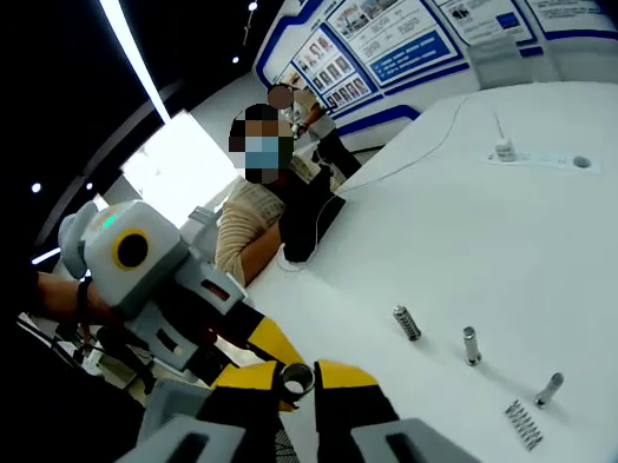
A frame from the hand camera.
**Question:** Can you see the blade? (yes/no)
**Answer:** no

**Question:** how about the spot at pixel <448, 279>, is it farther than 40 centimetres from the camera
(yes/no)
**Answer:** no

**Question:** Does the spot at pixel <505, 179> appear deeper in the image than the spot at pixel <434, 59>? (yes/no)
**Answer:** no

